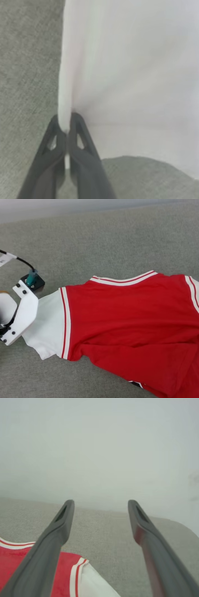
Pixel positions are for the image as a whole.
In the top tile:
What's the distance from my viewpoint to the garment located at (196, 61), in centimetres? 10.2 cm.
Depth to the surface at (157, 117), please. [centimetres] 11.3 cm.
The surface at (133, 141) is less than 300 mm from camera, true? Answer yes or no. Yes.
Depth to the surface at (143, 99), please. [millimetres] 109 mm.
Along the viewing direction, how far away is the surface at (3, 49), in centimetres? 10.8 cm.
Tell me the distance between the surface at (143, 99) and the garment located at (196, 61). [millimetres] 28 mm.
